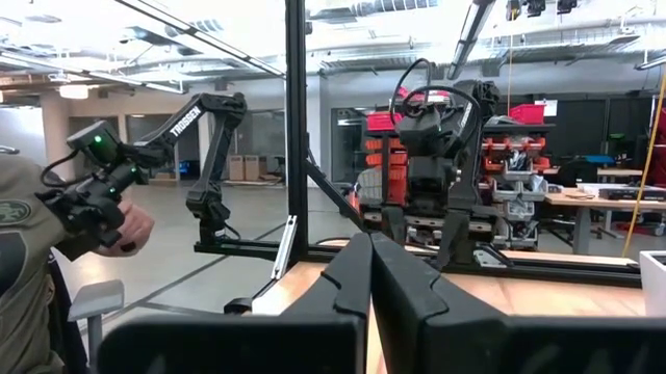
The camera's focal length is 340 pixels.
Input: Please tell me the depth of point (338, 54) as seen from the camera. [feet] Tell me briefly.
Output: Approximately 15.6 ft.
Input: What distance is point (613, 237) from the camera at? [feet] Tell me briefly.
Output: Close to 10.9 ft.
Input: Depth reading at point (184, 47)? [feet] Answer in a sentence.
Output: I'd say 15.0 ft.
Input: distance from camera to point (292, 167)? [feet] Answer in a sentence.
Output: The depth is 2.4 ft.
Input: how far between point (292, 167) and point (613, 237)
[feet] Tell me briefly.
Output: Looks like 12.8 ft.
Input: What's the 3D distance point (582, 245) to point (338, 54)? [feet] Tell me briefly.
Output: Looks like 12.3 ft.
